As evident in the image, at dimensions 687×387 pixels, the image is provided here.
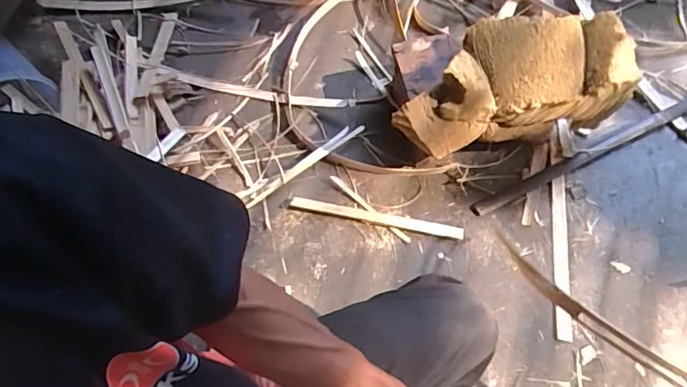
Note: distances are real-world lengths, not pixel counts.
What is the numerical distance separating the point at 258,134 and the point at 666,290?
0.708 m

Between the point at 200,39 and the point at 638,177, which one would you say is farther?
the point at 200,39

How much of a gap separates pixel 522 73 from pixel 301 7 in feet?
1.622

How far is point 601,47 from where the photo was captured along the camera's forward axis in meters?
0.771

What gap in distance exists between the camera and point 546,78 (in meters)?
0.779

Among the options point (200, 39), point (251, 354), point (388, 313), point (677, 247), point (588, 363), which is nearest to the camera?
point (251, 354)

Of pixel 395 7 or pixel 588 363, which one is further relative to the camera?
pixel 395 7

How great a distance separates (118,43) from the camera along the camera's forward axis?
100.9cm

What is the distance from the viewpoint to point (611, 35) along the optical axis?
766mm

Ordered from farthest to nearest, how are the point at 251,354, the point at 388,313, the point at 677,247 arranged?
the point at 677,247, the point at 388,313, the point at 251,354

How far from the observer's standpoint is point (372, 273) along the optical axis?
0.825 meters

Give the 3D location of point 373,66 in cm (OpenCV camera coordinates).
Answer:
(5.7, -24.7, 101.2)

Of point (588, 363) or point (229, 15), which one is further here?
point (229, 15)

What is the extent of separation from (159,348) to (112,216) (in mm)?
69

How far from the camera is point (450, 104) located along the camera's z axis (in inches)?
30.82

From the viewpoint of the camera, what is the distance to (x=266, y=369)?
0.424 meters

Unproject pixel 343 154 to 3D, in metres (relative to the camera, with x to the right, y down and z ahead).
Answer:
(-0.001, -0.070, 0.929)

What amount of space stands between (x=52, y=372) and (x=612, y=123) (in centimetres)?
94.6

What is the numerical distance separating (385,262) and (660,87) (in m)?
0.610

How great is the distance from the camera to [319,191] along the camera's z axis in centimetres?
88.8

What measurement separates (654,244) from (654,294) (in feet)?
0.278

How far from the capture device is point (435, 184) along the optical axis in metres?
0.891

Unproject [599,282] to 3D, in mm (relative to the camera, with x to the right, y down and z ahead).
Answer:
(397, 139, 809)
